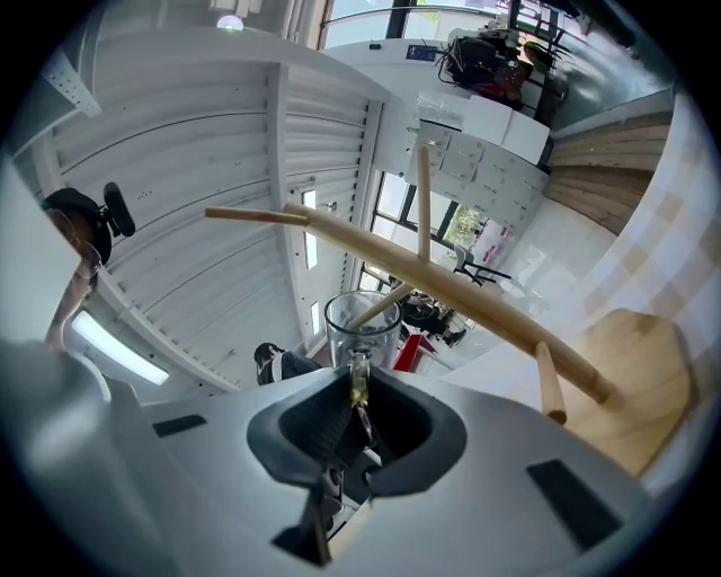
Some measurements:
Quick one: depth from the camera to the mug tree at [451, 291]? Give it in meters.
0.09 metres
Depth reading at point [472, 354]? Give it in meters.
1.78 metres
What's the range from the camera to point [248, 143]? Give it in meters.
1.24 metres
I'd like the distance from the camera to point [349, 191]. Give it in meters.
3.10 metres
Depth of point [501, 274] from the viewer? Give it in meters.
1.70 metres
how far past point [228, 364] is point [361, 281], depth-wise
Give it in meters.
2.80 metres
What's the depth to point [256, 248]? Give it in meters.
2.04 metres
